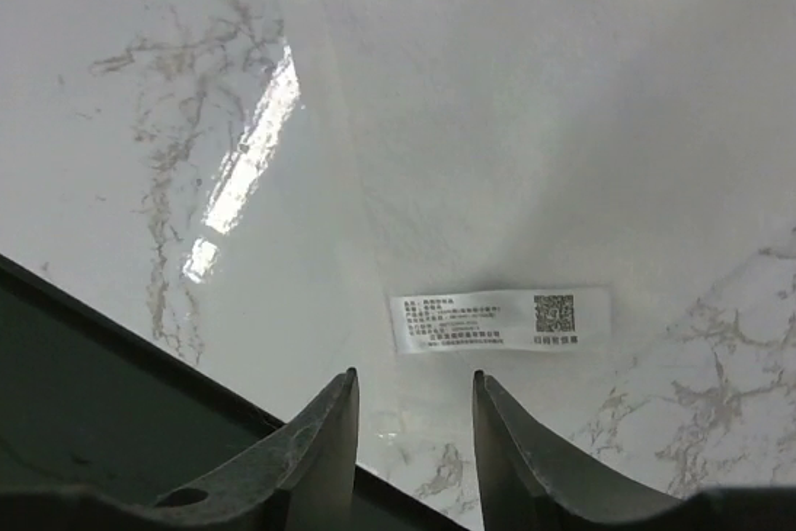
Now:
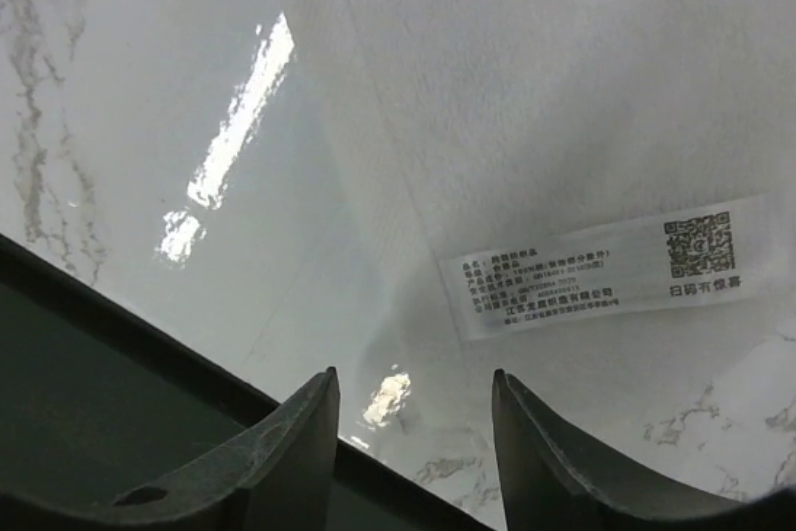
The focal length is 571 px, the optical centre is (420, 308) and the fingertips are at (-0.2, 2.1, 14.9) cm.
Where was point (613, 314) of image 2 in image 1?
[498, 350]
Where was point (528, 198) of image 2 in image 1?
[451, 265]
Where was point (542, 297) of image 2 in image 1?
[454, 331]
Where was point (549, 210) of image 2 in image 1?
[463, 275]
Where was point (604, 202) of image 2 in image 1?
[498, 276]
